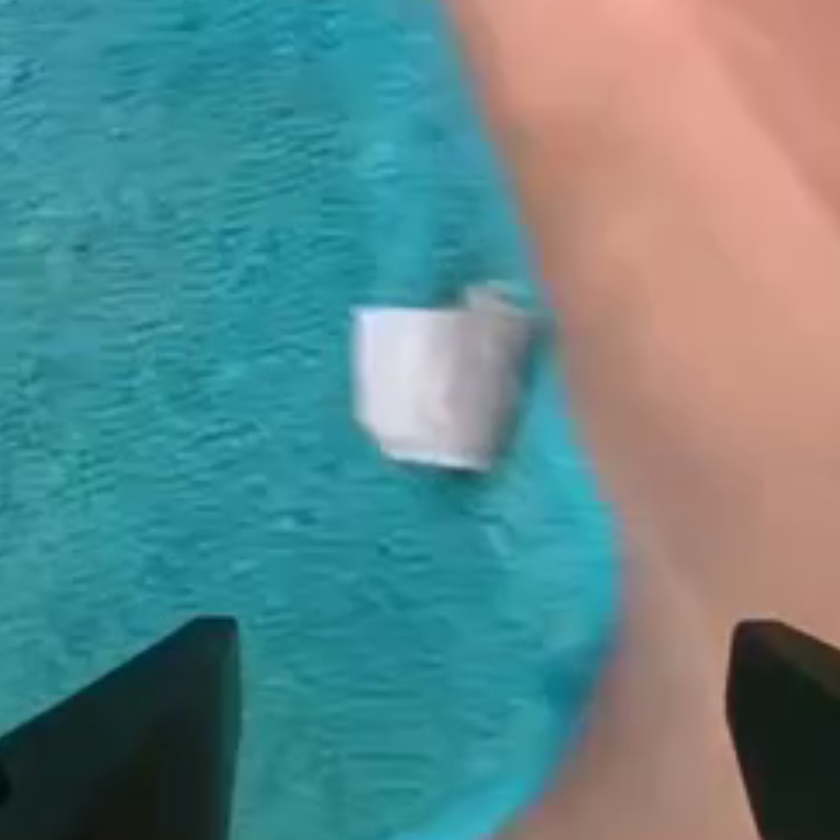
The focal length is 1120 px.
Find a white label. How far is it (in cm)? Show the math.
Location: (433, 385)
Edges: (354, 376), (523, 376)
Span in the image = 523 - 354 = 169 px
Real span ~ 2.3 cm
Distance from the camera = focal length * real span / span in the image = 1120 * 2.3 / 169 = 15.2 cm
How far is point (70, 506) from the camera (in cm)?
15.7
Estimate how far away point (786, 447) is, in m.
0.149
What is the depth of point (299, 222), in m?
0.164
